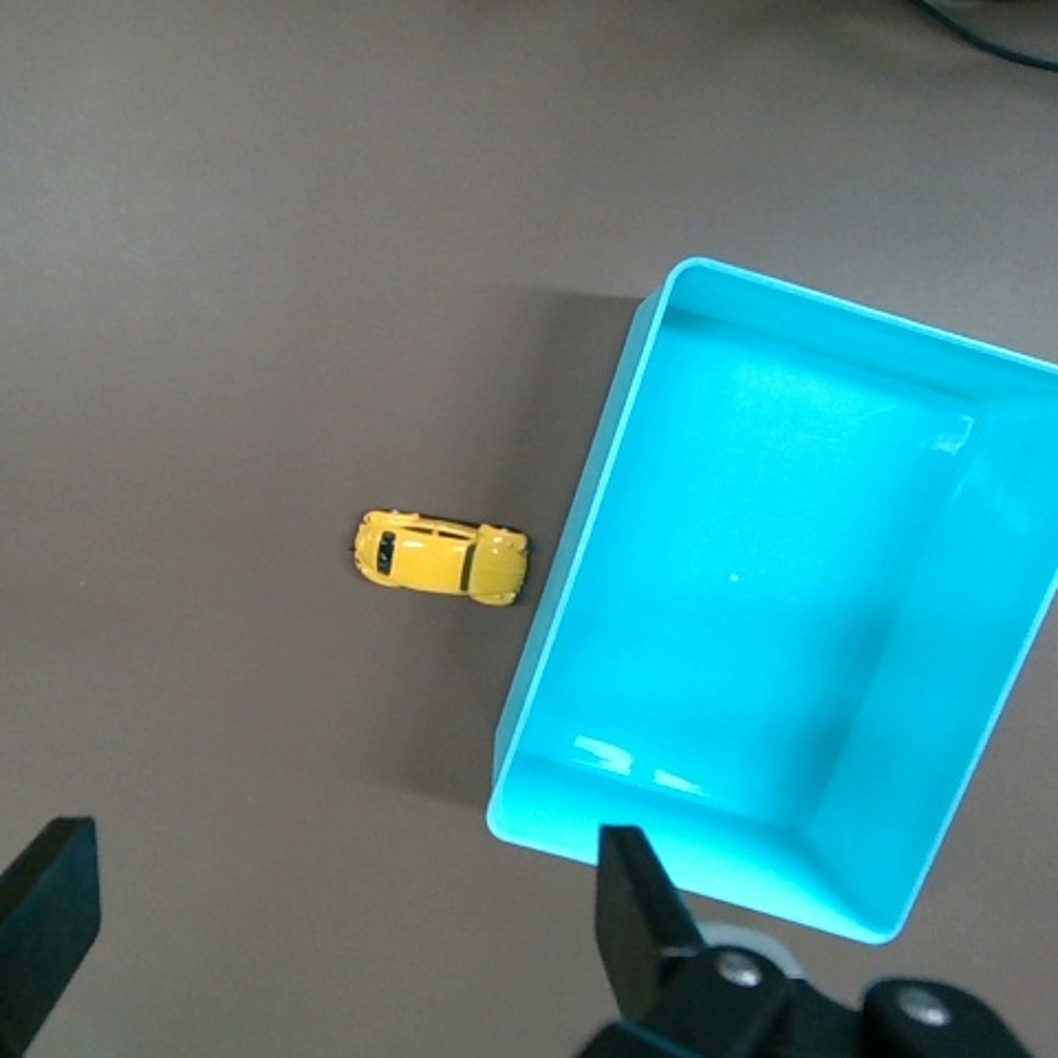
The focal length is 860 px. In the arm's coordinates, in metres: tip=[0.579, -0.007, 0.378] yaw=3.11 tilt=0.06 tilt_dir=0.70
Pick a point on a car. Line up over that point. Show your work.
Car: pixel (441, 560)
Spot straight below the gripper: (413, 542)
Gap right in the image ≈ 0.016 m
Gap up in the image ≈ -0.011 m
Image right, in the arm's axes = (cos(yaw), sin(yaw)) = (cos(3.11), sin(3.11)) = (-1.000, 0.032)
Image up, in the arm's axes = (-sin(yaw), cos(yaw)) = (-0.032, -1.000)
Move = gap right * image right + gap up * image up = 0.016 * (-1.000, 0.032) + (-0.011) * (-0.032, -1.000) = (-0.016, 0.012) m
Target = tip + move = (0.579, -0.007) + (-0.016, 0.012) = (0.563, 0.005) m
Length of the move = sqrt((-0.016)^2 + 0.012^2) = 0.02000 m
Lined up to begin with (within 0.02 m)? 0.02000 >= 0.02, so no
